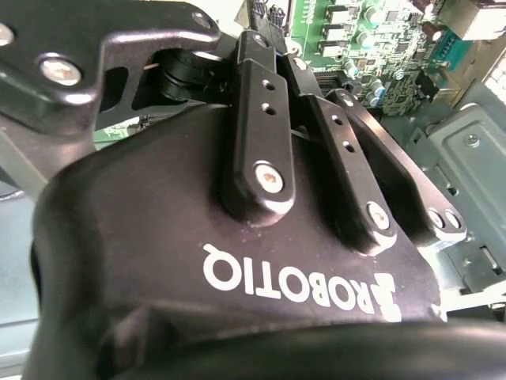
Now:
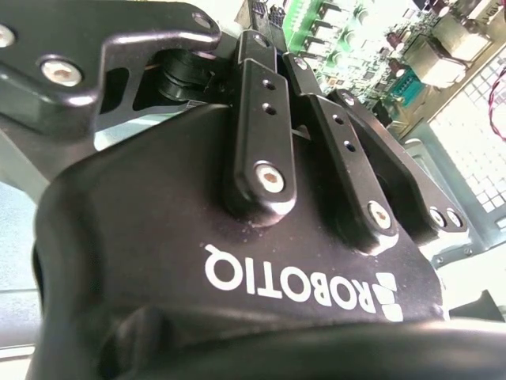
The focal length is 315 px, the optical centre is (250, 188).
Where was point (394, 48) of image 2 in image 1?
[423, 12]
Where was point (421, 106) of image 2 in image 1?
[470, 66]
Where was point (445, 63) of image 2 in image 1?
[489, 12]
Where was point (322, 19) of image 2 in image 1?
[334, 4]
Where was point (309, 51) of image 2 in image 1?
[328, 39]
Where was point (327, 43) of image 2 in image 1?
[347, 26]
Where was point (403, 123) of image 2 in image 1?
[454, 89]
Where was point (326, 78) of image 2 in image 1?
[355, 62]
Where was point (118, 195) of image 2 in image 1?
on the gripper
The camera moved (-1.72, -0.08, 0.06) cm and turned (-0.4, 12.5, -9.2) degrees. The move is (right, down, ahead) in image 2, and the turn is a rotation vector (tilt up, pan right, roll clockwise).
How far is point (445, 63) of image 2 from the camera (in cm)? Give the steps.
In image 1: (489, 12)
Lens distortion: small
Corrected for the turn = (489, 12) rotated by (0.4, -12.5, 9.2) degrees = (416, 63)
Shift in x = 416 - 445 = -29 px
Pixels from centre = 416 - 250 = 166 px
Depth = (focal length * move right - pixels from centre * move ahead) / shift = (315 * (-1.72) - 166 * 0.06) / (-29) = (-541.8 - 9.96) / (-29) = -551.76 / (-29) = 19.0 cm
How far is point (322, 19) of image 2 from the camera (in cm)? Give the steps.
In image 1: (334, 4)
Lens distortion: small
Corrected for the turn = (334, 4) rotated by (0.4, -12.5, 9.2) degrees = (291, 19)
Shift in x = 291 - 322 = -31 px
Pixels from centre = 291 - 250 = 41 px
Depth = (focal length * move right - pixels from centre * move ahead) / shift = (315 * (-1.72) - 41 * 0.06) / (-31) = (-541.8 - 2.46) / (-31) = -544.26 / (-31) = 17.6 cm
